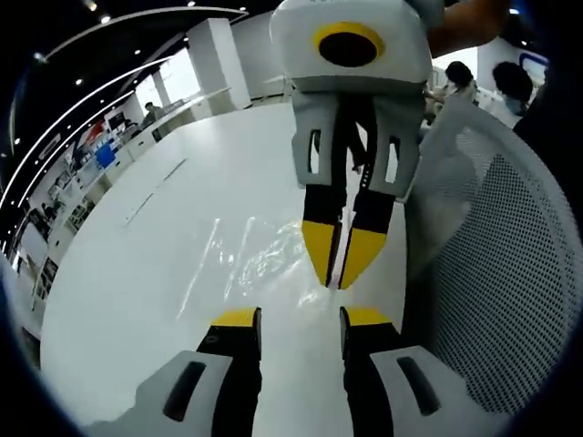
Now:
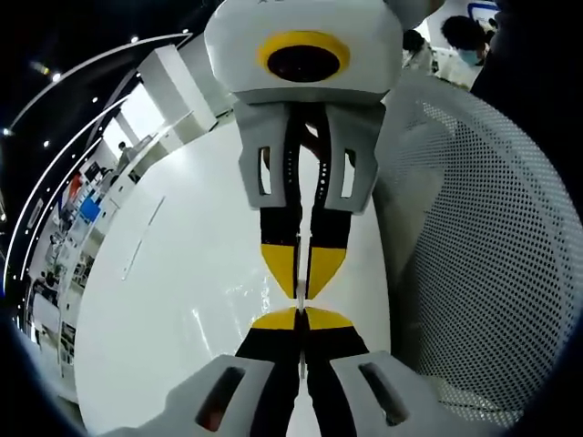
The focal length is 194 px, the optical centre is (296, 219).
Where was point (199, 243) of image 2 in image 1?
[214, 208]
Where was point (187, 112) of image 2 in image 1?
[224, 87]
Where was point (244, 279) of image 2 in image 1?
[256, 253]
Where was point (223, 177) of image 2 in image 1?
[253, 152]
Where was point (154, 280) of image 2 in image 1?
[155, 235]
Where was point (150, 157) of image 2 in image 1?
[177, 121]
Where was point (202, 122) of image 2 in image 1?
[237, 100]
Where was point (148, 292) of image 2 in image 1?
[145, 246]
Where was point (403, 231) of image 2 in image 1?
[427, 242]
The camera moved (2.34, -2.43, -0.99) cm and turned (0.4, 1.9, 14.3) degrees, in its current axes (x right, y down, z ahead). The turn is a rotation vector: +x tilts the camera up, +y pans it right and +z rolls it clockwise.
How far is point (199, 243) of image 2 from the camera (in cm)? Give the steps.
Match in image 1: (214, 208)
Lens distortion: too large to triangulate
Depth by eye: about 31.8 cm
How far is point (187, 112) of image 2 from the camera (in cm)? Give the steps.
Match in image 1: (224, 87)
Lens distortion: too large to triangulate
Depth by eye: about 343.9 cm
